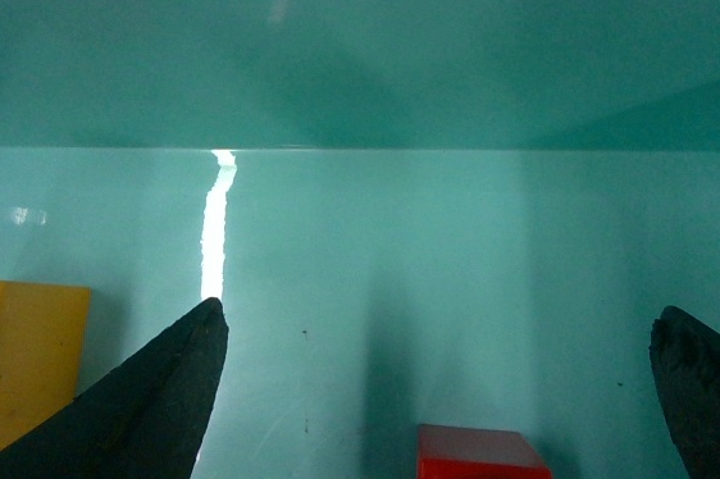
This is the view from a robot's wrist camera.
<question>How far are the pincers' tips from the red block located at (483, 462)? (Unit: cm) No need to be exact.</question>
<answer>Roughly 4 centimeters</answer>
